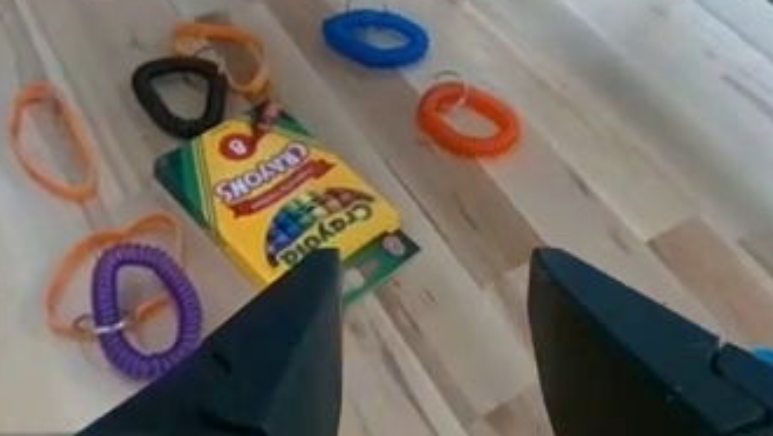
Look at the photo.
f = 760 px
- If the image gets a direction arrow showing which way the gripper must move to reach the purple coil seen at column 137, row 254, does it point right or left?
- Left.
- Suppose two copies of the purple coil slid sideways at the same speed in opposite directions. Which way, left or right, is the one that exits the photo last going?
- Right.
